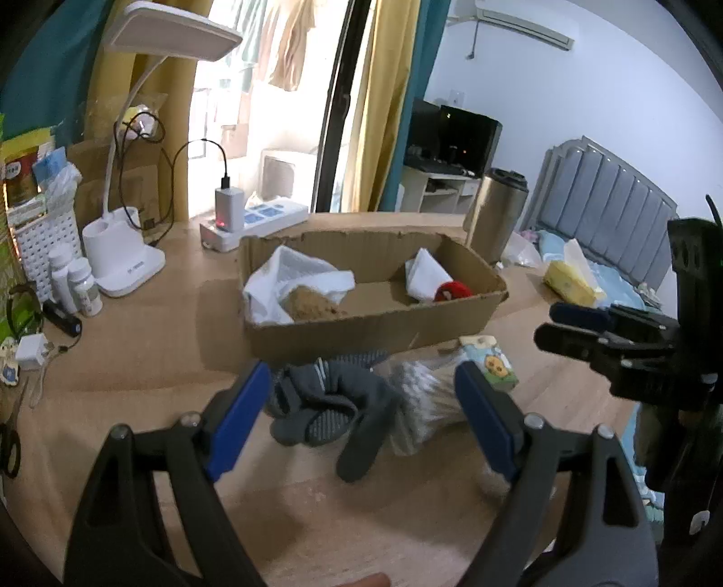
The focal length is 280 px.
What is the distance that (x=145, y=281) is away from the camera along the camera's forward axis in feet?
0.883

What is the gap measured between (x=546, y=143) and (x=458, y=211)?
0.968 meters

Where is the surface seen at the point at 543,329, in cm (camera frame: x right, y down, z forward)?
(12.0, 2.5, 15.1)

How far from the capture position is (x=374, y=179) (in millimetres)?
1087

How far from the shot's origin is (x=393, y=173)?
1.154 metres

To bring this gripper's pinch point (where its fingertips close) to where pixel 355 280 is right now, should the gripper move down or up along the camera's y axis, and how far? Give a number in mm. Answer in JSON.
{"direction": "up", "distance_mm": 49}

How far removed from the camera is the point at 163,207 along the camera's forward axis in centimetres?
38.2

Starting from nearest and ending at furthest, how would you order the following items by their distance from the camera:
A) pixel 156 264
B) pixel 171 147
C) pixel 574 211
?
pixel 156 264
pixel 171 147
pixel 574 211

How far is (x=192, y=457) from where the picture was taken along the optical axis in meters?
0.055

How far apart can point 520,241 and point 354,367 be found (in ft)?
1.347

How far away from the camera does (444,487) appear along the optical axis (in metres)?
0.157

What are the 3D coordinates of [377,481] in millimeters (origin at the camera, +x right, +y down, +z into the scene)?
(13, 131, 158)

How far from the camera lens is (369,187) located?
1052mm

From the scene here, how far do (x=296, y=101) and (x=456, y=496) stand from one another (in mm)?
1807

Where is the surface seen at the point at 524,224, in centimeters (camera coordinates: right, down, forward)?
(132.2, -53.6, 188.8)

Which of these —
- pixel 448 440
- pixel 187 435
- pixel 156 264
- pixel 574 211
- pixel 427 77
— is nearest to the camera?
pixel 187 435

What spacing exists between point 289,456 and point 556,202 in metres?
2.302

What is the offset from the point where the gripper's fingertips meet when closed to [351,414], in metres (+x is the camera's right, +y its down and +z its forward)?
(-0.006, 0.055, 0.059)

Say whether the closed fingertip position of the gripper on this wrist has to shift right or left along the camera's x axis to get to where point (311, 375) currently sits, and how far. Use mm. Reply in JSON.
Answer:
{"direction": "left", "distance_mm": 35}

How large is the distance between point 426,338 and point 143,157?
45.3cm

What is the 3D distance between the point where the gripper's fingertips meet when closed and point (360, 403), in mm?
80

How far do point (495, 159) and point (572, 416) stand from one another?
2.107m

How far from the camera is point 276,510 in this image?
0.128m

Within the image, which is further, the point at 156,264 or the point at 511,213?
the point at 511,213

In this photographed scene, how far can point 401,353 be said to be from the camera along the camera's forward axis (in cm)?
26.3

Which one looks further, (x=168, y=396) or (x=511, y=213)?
(x=511, y=213)

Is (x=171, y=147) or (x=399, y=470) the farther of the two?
(x=171, y=147)
